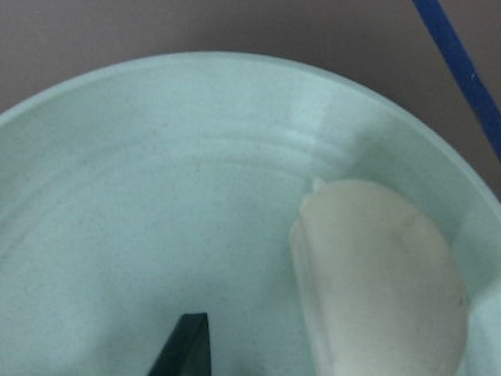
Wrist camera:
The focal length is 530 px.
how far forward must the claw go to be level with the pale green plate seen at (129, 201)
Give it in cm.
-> 1.3 cm
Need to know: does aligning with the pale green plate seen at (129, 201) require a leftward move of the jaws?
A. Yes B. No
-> A
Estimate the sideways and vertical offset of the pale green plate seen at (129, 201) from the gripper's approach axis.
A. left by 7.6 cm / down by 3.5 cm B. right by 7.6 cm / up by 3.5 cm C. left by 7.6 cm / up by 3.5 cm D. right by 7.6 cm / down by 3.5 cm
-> C
